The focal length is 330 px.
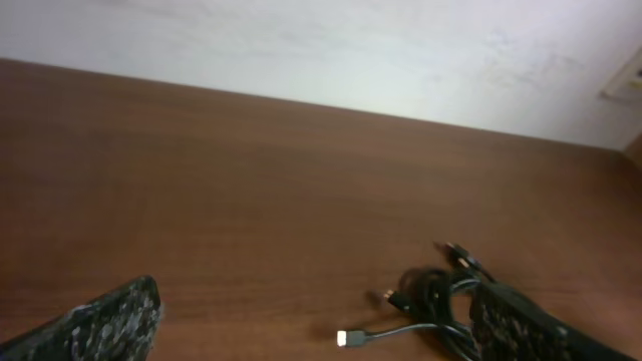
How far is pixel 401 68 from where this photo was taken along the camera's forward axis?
0.622m

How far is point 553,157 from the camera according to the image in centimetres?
75.1

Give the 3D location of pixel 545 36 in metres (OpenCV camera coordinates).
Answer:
(0.433, -0.280, 0.624)

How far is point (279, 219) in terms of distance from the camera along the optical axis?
409mm

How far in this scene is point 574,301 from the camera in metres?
0.436

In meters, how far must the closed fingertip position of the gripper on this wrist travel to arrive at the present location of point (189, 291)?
0.263

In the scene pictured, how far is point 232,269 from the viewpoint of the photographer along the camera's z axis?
1.124 ft

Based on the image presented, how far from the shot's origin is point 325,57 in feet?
1.912

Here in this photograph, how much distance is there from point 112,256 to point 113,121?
0.752 feet

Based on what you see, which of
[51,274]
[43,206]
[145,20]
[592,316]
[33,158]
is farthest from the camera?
[145,20]

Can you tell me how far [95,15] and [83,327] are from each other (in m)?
0.580

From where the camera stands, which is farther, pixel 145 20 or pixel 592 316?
pixel 145 20

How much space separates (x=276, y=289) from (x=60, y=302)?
18.8cm

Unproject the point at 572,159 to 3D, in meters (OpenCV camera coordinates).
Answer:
(0.599, -0.051, 0.771)

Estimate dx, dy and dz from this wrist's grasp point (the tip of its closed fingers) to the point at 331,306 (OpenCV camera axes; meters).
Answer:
(0.011, 0.098, 0.246)

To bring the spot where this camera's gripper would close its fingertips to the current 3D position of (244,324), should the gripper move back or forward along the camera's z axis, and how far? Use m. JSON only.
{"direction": "forward", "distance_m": 0.209}

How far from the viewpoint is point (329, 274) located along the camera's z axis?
1.208ft

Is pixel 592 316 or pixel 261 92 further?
pixel 261 92

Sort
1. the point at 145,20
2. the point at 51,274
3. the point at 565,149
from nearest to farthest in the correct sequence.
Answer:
1. the point at 51,274
2. the point at 145,20
3. the point at 565,149

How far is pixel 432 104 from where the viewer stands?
69.1 cm

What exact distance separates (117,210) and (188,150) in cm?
12.9

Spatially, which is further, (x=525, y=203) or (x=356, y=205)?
(x=525, y=203)

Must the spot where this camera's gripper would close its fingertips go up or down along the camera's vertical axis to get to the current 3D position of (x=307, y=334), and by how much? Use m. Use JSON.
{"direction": "down", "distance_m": 0.114}

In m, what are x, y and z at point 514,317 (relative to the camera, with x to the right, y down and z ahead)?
(0.046, 0.033, 0.077)

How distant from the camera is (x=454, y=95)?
2.243 feet

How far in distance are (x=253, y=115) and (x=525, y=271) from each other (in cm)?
48.0

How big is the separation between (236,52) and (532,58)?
1.903 feet
